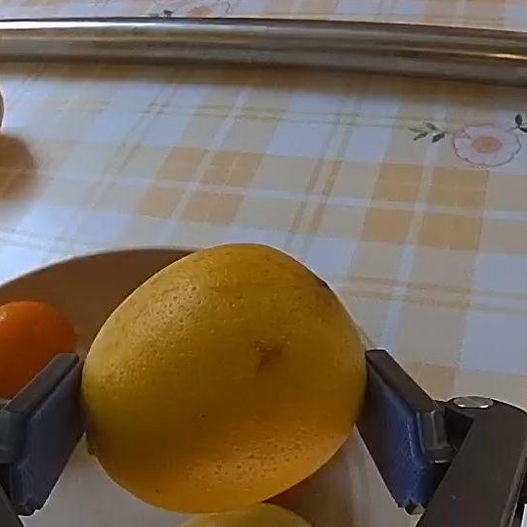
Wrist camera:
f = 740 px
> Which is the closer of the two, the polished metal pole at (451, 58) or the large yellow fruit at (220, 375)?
large yellow fruit
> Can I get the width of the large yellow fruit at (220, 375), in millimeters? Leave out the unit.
51
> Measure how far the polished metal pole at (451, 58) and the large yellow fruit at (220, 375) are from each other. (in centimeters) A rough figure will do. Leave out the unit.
27
